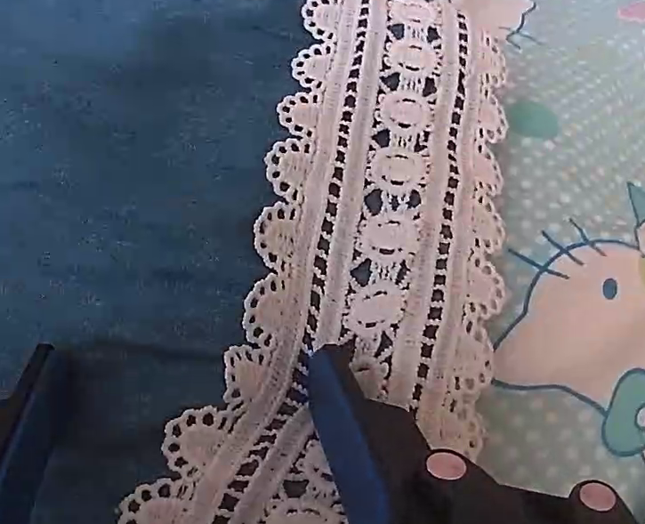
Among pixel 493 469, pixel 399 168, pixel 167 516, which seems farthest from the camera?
pixel 399 168

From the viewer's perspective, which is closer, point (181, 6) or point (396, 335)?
point (396, 335)

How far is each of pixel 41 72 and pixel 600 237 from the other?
7.33 inches

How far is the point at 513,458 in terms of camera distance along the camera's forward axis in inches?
4.76

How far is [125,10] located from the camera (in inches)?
6.69

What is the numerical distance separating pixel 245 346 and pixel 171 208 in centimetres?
4.1

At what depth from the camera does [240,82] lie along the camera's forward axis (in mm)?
156

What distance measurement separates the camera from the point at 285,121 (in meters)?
0.147

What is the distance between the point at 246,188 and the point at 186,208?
0.053 feet

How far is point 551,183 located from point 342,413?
0.377 ft

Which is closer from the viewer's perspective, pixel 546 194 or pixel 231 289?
pixel 231 289

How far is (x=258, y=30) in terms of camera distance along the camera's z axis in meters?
0.168

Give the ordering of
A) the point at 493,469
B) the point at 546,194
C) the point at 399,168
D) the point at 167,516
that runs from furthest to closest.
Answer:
the point at 546,194
the point at 399,168
the point at 493,469
the point at 167,516

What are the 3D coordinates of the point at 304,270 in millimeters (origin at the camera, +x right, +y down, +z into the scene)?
(-4, 2, 128)

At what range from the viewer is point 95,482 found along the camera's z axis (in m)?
0.099

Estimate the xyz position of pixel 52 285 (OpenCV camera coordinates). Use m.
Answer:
(-0.063, 0.006, 0.118)

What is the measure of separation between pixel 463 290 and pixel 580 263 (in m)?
0.051

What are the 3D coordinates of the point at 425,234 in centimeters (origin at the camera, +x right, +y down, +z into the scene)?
(2.6, -0.7, 13.5)

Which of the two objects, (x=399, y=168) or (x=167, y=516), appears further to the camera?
(x=399, y=168)

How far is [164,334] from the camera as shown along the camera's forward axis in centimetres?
11.7

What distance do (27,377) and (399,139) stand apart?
0.360ft

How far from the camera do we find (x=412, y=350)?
0.398 feet

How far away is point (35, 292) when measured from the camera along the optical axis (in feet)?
0.382
